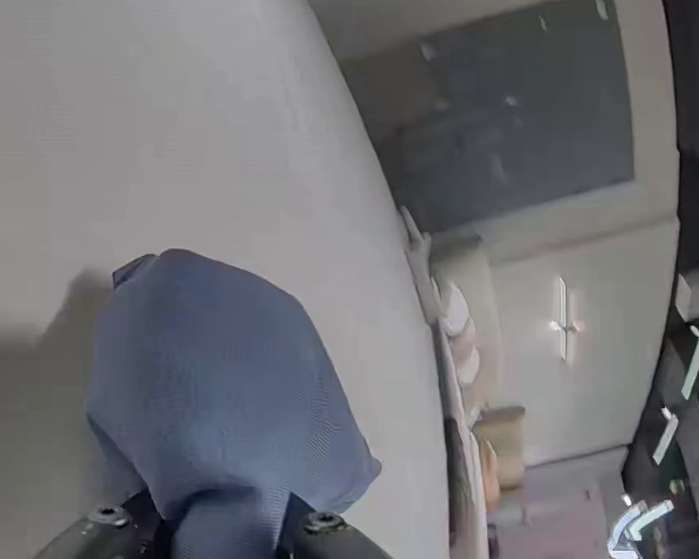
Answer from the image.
Operator: Could you tell me how far apart pixel 66,317 and pixel 315,32 really are? Tell me briefly.
Robot: I get 1.08m.
Operator: Could you tell me how far apart pixel 547,278 and pixel 485,129 really are? Tell me briefly.
Robot: I get 1.44m.
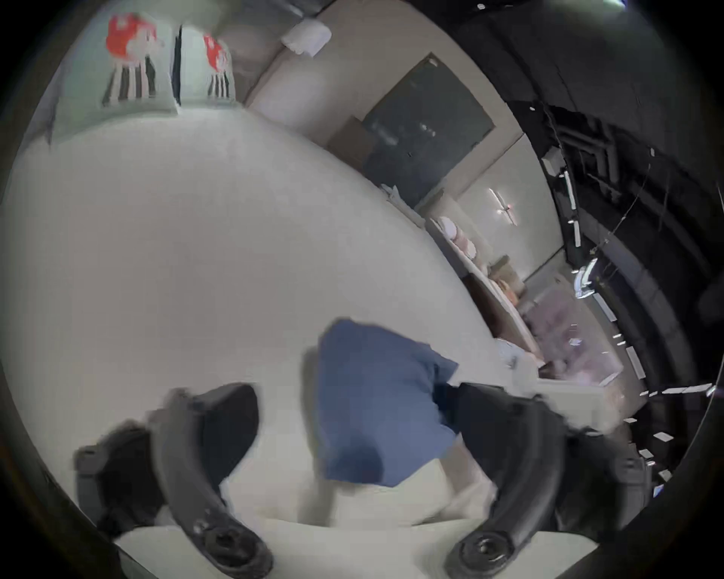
Operator: Could you tell me how far apart pixel 201,183 and pixel 495,318 really are? Tell me briefly.
Robot: I get 1.99m.
Operator: Could you tell me how far apart pixel 540,235 and pixel 236,230 really are? Tell me briefly.
Robot: I get 5.49m.
